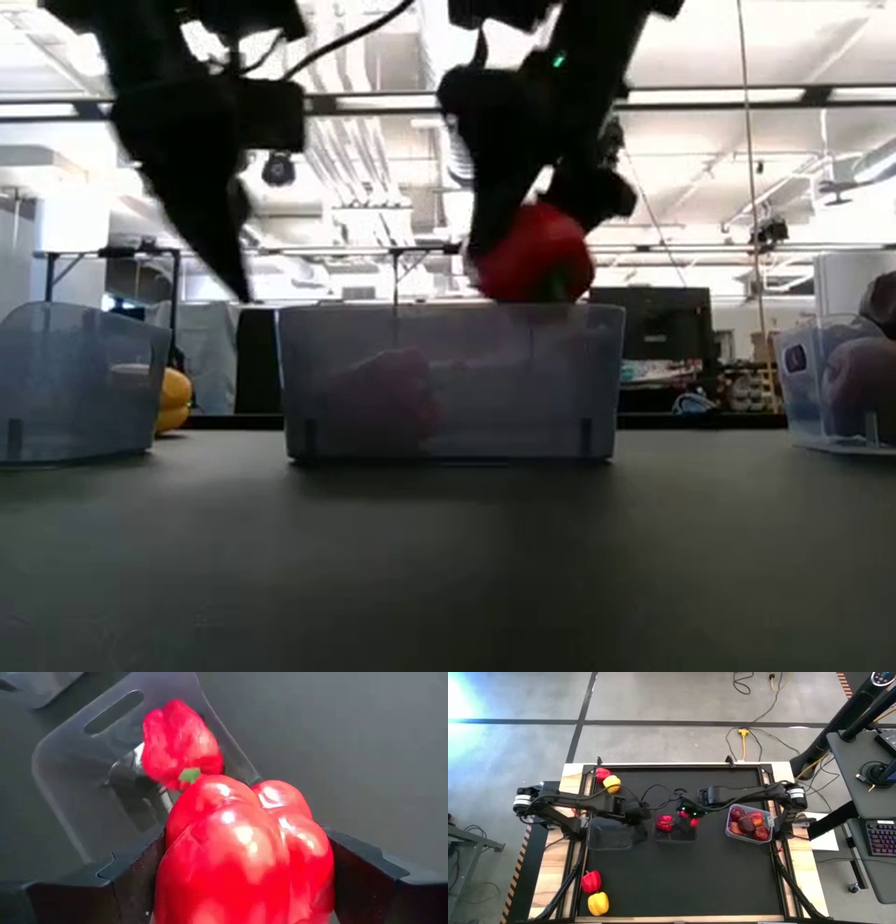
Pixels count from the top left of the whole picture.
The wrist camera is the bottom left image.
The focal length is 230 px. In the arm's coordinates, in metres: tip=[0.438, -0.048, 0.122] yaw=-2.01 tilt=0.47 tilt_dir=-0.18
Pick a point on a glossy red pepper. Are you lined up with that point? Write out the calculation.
Glossy red pepper: at (241, 854)
Spot straight below the gripper: (244, 837)
Error right in the picture ≈ 0.001 m
Error up in the picture ≈ -0.002 m
Picture right, in the arm's axes = (cos(yaw), sin(yaw)) = (cos(-2.01), sin(-2.01)) = (-0.425, -0.905)
Picture up, in the arm's axes = (-sin(yaw), cos(yaw)) = (0.905, -0.425)
Move = error right × picture right + error up × picture up = 0.001 × (-0.425, -0.905) + (-0.002) × (0.905, -0.425) = (-0.002, 0.000) m
Goal = tip + move = (0.438, -0.048) + (-0.002, 0.000) = (0.436, -0.048) m
Distance to move = √((-0.002)² + 0.000²) = 0.002 m
Lined up (within 0.02 m)? 0.002 < 0.02, so yes
